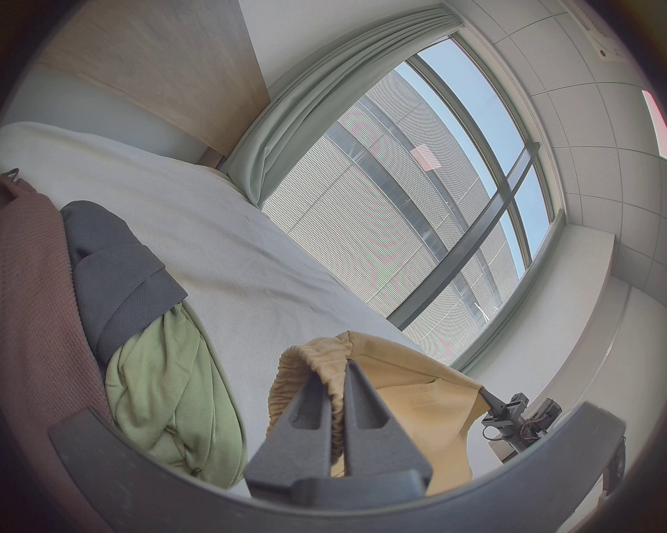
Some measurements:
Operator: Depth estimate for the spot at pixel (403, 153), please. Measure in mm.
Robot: 1035mm
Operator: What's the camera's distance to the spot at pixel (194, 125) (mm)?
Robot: 447mm
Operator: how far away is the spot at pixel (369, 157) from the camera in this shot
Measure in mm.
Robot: 1004mm
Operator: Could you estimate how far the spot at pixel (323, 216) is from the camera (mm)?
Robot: 1066mm
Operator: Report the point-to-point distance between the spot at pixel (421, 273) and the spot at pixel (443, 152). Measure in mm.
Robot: 961mm
